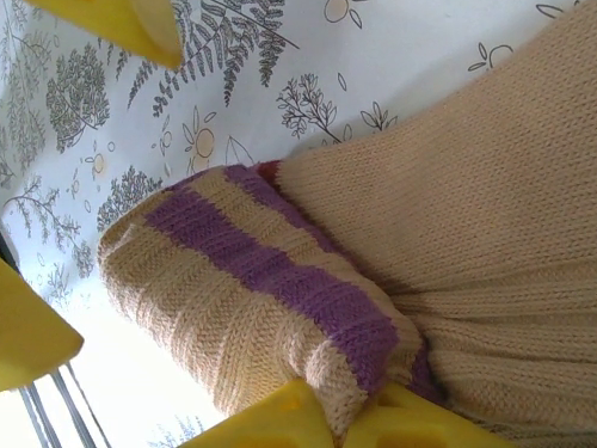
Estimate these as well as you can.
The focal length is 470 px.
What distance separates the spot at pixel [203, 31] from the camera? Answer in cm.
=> The spot at pixel [203, 31] sits about 17.2 cm away.
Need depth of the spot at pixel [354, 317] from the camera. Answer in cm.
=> Roughly 8.5 cm.
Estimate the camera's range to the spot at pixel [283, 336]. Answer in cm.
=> I'd say 8.8 cm.
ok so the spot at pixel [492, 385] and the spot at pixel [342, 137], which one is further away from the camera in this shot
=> The spot at pixel [342, 137] is further away.
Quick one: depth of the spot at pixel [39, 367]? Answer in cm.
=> It's about 8.5 cm away.
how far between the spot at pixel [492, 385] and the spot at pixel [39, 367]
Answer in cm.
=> Around 8.3 cm.
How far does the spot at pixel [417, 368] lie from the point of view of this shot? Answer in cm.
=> About 9.2 cm from the camera.
